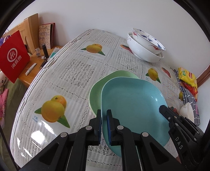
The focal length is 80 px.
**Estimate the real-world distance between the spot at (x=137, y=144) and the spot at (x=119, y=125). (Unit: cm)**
Somewhere around 2.9 centimeters.

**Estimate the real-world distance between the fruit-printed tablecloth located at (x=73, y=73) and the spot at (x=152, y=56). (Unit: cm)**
Somewhere around 28.1 centimeters.

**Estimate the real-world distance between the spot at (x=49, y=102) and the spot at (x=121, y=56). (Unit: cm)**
Somewhere around 27.8 centimeters.

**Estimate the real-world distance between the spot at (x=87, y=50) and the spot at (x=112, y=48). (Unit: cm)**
Somewhere around 10.4 centimeters.

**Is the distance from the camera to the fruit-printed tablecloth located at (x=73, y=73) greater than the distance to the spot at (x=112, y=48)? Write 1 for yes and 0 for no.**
0

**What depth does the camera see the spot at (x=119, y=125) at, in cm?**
About 8.1 centimeters.

